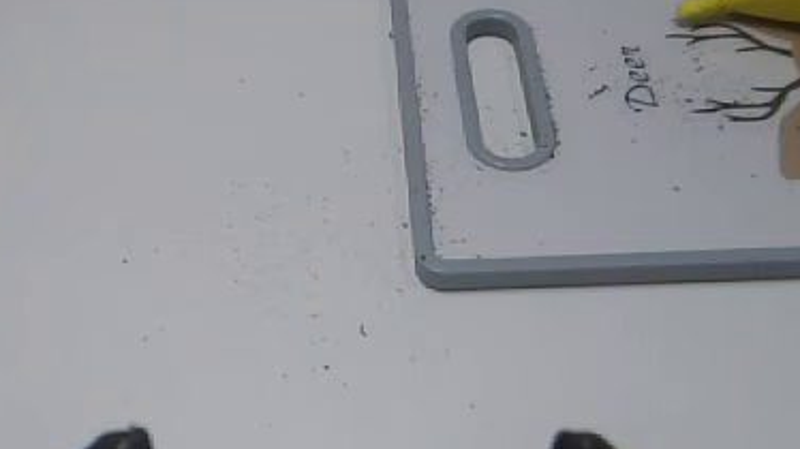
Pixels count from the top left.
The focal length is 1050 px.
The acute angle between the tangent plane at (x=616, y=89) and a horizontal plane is 1 degree.
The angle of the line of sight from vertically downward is 41 degrees.
